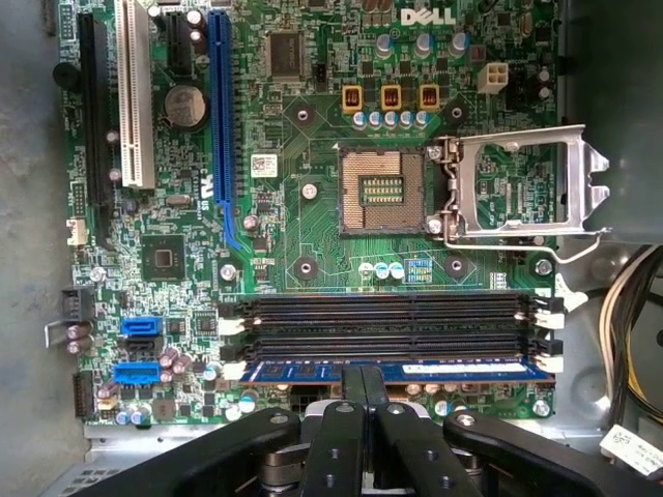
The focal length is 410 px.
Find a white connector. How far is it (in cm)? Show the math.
Position in the image: (132, 23)
Edge pixels: (119, 95), (150, 94)
Span in pixels = sqrt((150 - 119)**2 + (95 - 94)**2) = 31 px
Actual span ~ 1.4 cm
Depth = focal length * actual span / span in pixels = 410 * 1.4 / 31 = 18.5 cm
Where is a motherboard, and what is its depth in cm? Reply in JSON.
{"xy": [259, 181], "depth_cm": 20.4}
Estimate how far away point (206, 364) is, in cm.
20.9
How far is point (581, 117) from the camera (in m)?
0.193
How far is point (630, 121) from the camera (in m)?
0.162
